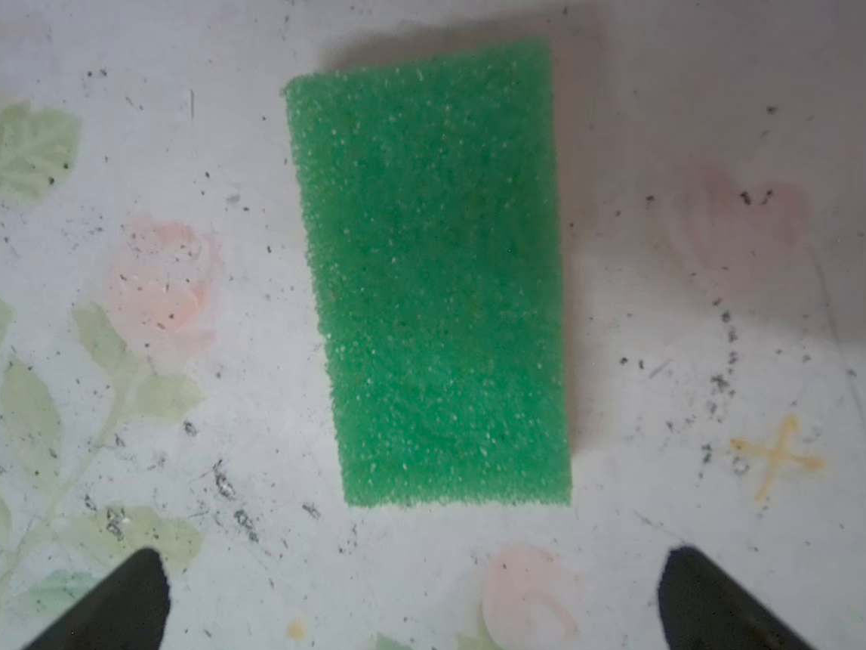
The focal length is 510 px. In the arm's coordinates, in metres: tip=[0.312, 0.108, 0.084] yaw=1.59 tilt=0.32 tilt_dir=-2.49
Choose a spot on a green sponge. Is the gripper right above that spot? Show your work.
Green sponge: pixel (425, 141)
Going straight down, the gripper lands at: (443, 439)
Gap right in the image ≈ -0.006 m
Gap up in the image ≈ 0.076 m
Image right, in the arm's axes = (cos(yaw), sin(yaw)) = (cos(1.59), sin(1.59)) = (-0.019, 1.000)
Image up, in the arm's axes = (-sin(yaw), cos(yaw)) = (-1.000, -0.019)
Move = gap right * image right + gap up * image up = -0.006 * (-0.019, 1.000) + 0.076 * (-1.000, -0.019) = (-0.076, -0.007) m
Goal = tip + move = (0.312, 0.108) + (-0.076, -0.007) = (0.236, 0.101) m
Distance to move = sqrt((-0.076)^2 + (-0.007)^2) = 0.076 m
Lined up (within 0.02 m)? 0.076 >= 0.02, so no
